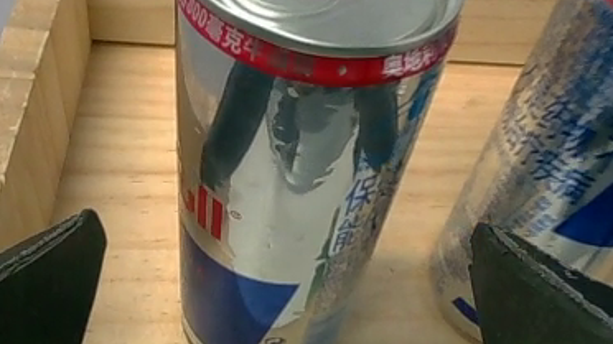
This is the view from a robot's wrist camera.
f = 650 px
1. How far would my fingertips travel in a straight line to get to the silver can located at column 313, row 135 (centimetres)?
3.8 cm.
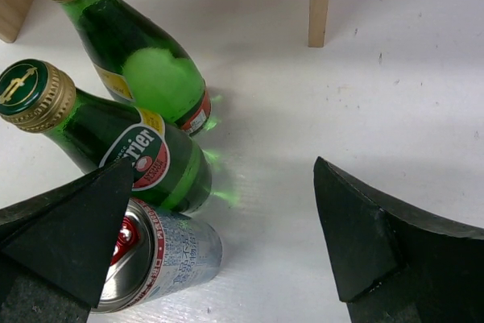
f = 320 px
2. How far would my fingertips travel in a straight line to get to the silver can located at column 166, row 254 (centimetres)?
5.0 cm.
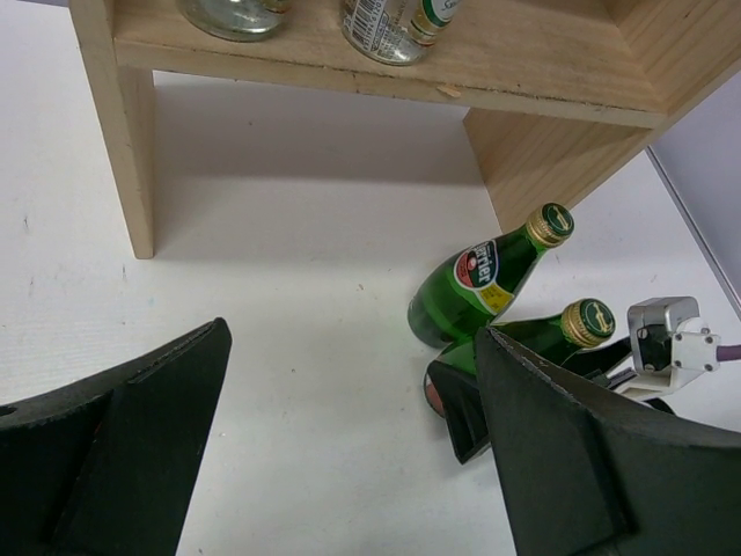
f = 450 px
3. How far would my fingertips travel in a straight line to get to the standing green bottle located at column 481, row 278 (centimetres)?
21.1 cm.
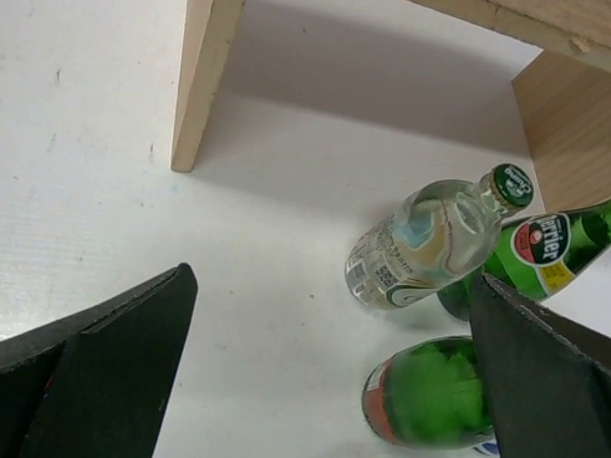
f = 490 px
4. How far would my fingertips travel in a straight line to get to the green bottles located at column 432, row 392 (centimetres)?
16.2 cm.
